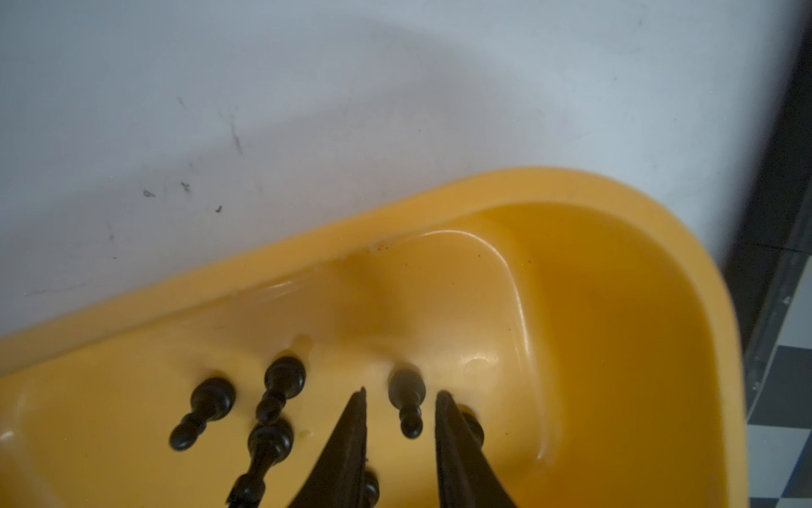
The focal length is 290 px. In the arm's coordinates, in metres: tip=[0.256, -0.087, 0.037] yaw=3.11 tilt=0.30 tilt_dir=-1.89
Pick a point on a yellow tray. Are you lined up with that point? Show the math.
Yellow tray: at (527, 180)
Going straight down, the gripper lands at: (394, 362)
Offset right in the picture ≈ 0.019 m
Offset up in the picture ≈ 0.069 m
Picture right, in the arm's axes = (cos(yaw), sin(yaw)) = (cos(3.11), sin(3.11)) = (-1.000, 0.032)
Picture up, in the arm's axes = (-sin(yaw), cos(yaw)) = (-0.032, -1.000)
Move = offset right × picture right + offset up × picture up = 0.019 × (-1.000, 0.032) + 0.069 × (-0.032, -1.000) = (-0.021, -0.068) m
Target = tip + move = (0.256, -0.087) + (-0.021, -0.068) = (0.235, -0.155) m
Length of the move = √((-0.021)² + (-0.068)²) = 0.071 m
Lined up (within 0.02 m)? 0.071 ≥ 0.02, so no
